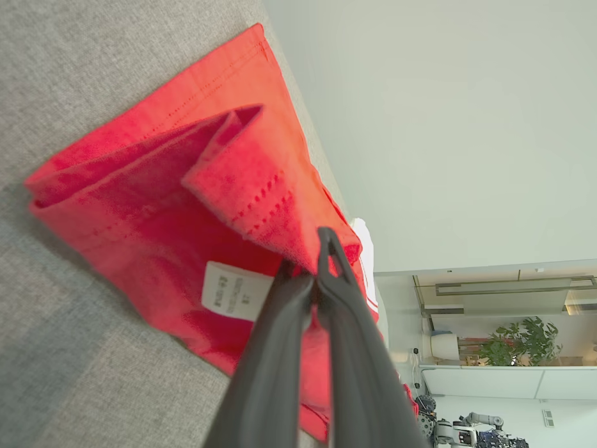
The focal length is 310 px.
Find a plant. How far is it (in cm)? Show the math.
Position in the image: (521, 340)
Opposite edges: (481, 352), (555, 336)
Size in pixels = √((555 - 481)² + (352 - 336)²) = 76 px
True size ≈ 90.4 cm
Distance from the camera = focal length · true size / size in pixels = 310 · 90.4 / 76 = 368.7 cm
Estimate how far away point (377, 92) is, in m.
0.61
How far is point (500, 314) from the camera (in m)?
3.84
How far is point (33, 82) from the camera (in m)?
0.10
